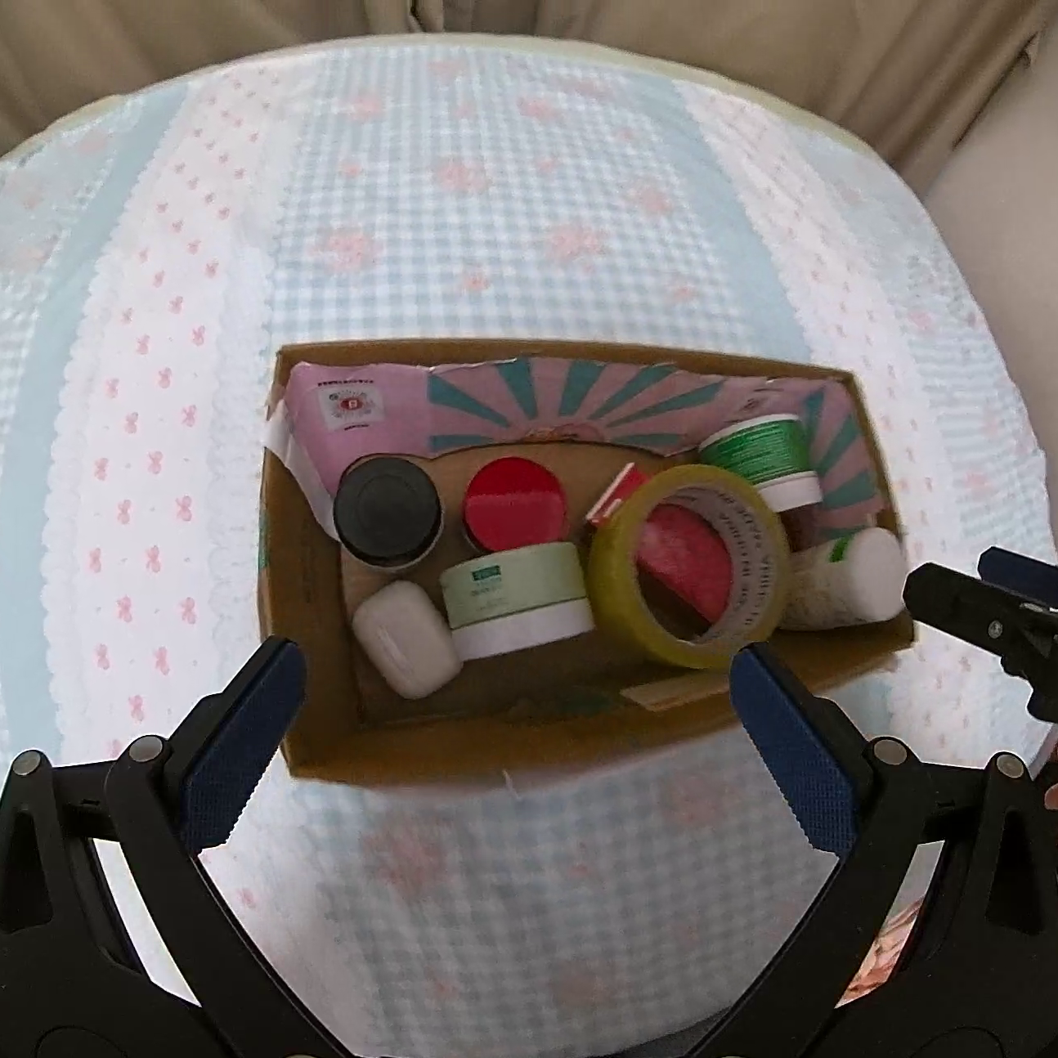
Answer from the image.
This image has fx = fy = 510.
(1) When the black-lidded jar at pixel (x=386, y=499) is pulled away from the white-lidded jar at pixel (x=849, y=580), which side of the black-lidded jar at pixel (x=386, y=499) goes first, right or left?
Solution: left
(2) If the black-lidded jar at pixel (x=386, y=499) is dragged toward the white-lidded jar at pixel (x=849, y=580), which side of the black-lidded jar at pixel (x=386, y=499) trails, right or left?
Solution: left
